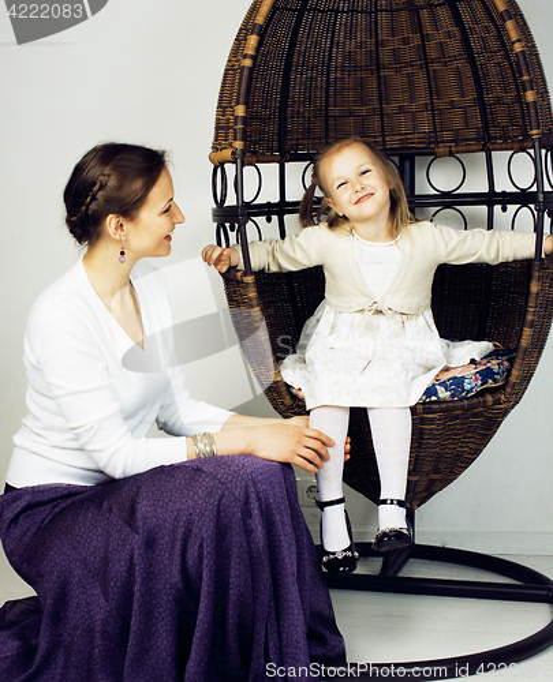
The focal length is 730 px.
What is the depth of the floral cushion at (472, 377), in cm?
164.0
